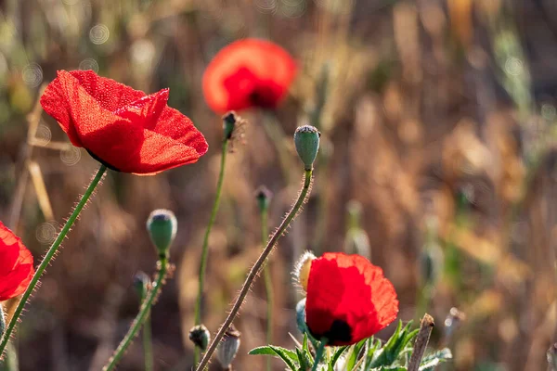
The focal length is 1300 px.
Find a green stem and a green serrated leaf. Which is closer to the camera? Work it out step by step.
Green stem: pixel (206, 245), depth ≈ 52.4 cm
Green serrated leaf: pixel (394, 346), depth ≈ 46.5 cm
Compare the depths: 46.5 < 52.4
Closer to the camera: green serrated leaf
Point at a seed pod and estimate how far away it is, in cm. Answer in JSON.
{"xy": [161, 229], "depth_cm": 52.0}
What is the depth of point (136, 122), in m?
0.449
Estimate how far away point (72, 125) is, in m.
0.451
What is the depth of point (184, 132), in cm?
45.9
